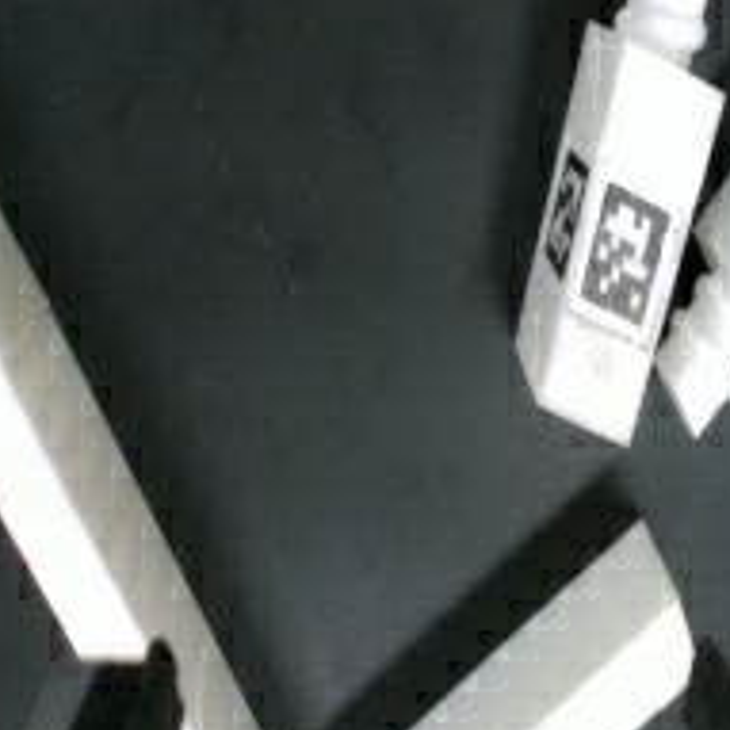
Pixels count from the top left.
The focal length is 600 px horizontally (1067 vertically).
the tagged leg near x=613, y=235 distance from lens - 16.9 centimeters
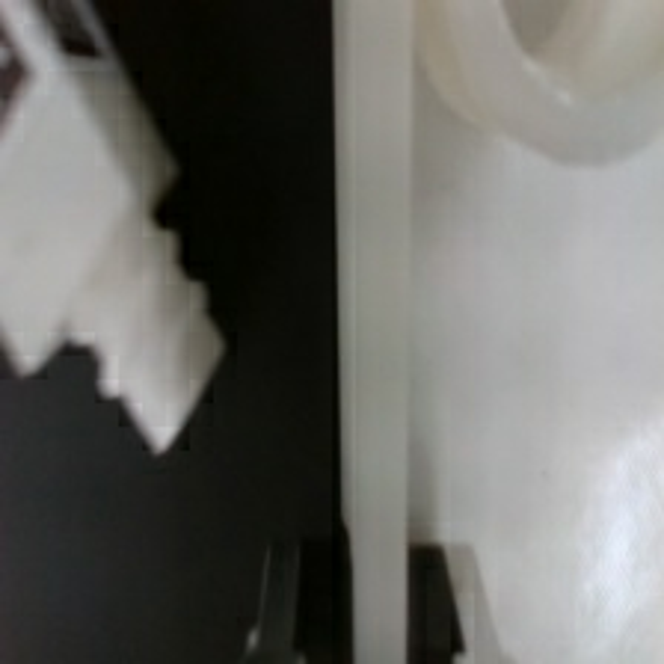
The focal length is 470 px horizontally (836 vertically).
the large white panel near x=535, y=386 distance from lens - 12.5 centimeters
